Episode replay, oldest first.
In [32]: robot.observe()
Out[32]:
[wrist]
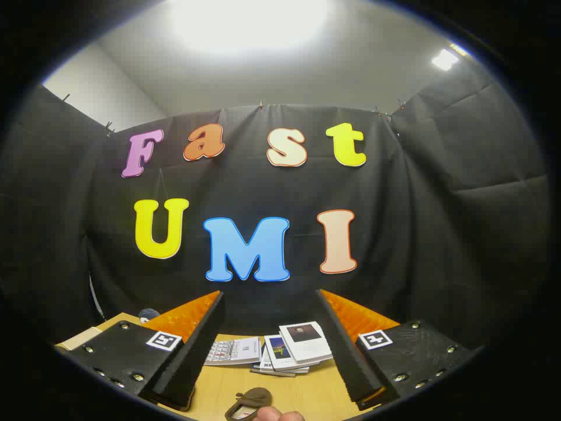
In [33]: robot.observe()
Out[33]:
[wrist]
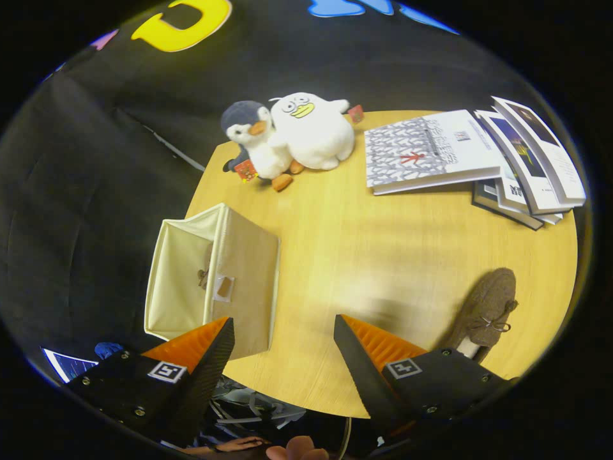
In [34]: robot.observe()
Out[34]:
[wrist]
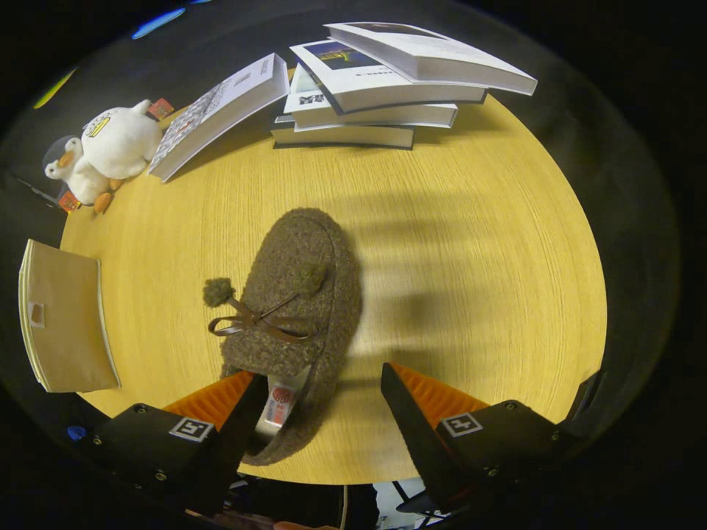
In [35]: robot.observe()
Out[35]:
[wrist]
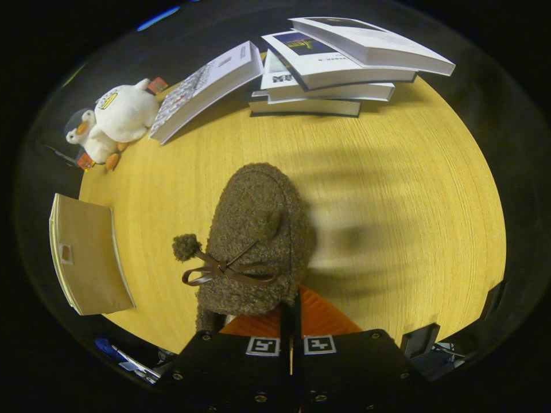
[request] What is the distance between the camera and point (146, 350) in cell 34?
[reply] 21.8 centimeters
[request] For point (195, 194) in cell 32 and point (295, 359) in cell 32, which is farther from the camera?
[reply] Point (195, 194) in cell 32
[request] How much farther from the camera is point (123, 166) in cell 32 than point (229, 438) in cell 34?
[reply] 76.9 centimeters
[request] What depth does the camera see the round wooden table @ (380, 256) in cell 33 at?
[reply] 33.1 centimeters
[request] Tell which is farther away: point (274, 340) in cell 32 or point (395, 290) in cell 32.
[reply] Point (395, 290) in cell 32
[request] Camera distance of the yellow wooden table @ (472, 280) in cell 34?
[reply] 20.2 centimeters
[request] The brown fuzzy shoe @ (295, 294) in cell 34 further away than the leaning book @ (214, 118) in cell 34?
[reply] No
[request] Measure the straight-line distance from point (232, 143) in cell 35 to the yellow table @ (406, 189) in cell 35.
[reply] 25.1 centimeters
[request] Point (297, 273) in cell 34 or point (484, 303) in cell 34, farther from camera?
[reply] Point (484, 303) in cell 34
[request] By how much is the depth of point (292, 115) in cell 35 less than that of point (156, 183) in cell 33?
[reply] 53.7 centimeters
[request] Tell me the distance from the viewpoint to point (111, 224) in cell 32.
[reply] 77.4 centimeters
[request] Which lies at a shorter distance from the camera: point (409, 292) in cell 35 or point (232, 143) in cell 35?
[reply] Point (409, 292) in cell 35
